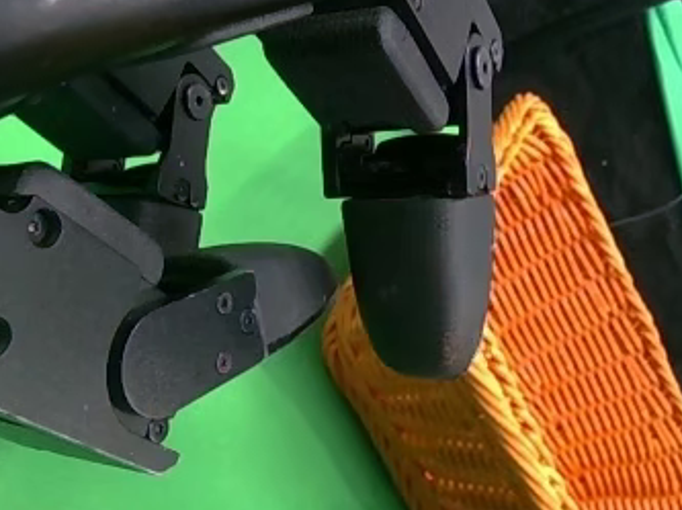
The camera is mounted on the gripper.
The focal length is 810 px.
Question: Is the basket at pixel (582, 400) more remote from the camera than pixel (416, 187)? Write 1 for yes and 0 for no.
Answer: 1

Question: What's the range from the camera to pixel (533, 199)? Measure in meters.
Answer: ~0.43 meters

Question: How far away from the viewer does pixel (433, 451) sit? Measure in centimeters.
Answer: ~32 centimeters

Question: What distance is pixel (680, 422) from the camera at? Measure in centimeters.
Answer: ~46 centimeters

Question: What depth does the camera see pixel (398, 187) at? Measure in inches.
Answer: ~6 inches

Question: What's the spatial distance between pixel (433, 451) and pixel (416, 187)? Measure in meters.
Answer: ~0.20 meters

